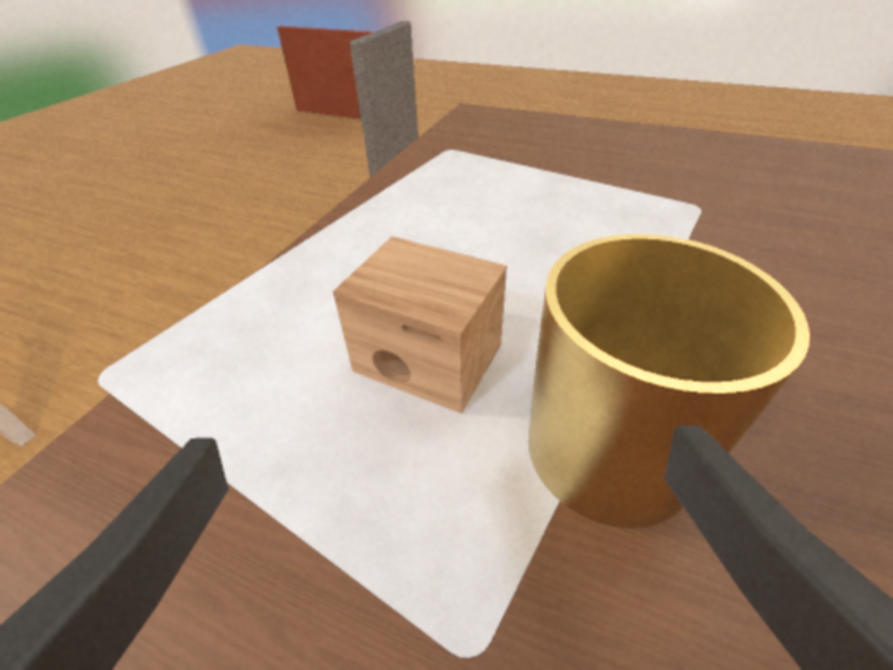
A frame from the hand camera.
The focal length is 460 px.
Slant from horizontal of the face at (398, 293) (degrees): 0
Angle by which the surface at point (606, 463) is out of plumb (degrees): 2
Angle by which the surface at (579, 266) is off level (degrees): 89
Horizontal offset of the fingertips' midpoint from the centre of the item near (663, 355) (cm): 11.7
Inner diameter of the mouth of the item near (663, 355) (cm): 8.3
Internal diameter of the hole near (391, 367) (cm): 2.6
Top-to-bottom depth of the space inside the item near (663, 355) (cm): 9.8
